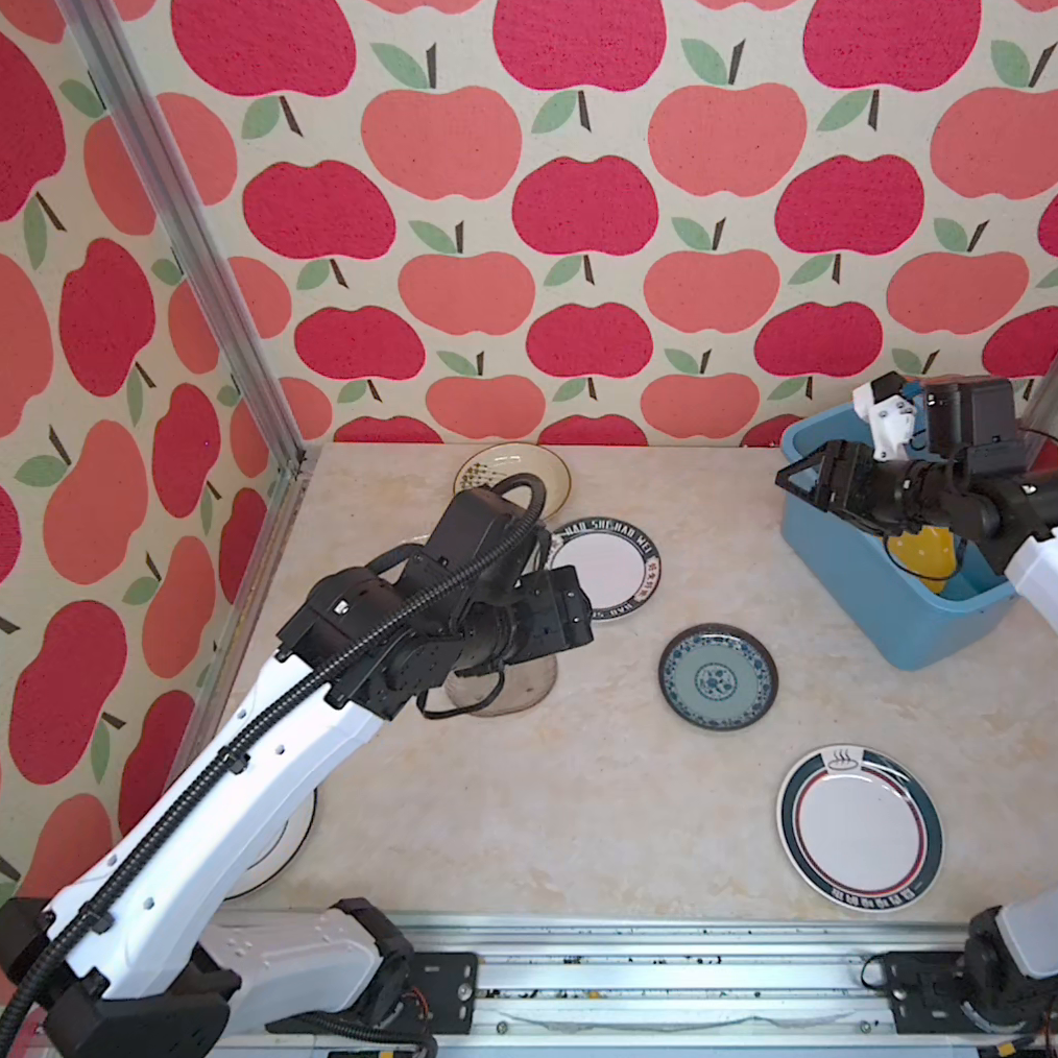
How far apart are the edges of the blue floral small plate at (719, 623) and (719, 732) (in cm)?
14.6
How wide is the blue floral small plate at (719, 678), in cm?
15.3
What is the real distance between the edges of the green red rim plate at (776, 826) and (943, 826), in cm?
18.5
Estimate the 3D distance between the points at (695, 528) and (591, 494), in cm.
17.0
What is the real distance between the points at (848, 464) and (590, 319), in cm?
53.5
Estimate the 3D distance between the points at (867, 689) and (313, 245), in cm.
91.7
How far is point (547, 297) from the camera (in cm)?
106.5
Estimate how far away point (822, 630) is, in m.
1.029
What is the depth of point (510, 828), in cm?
86.1
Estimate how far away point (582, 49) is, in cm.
84.4
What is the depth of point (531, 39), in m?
0.833
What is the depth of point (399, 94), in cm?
86.7
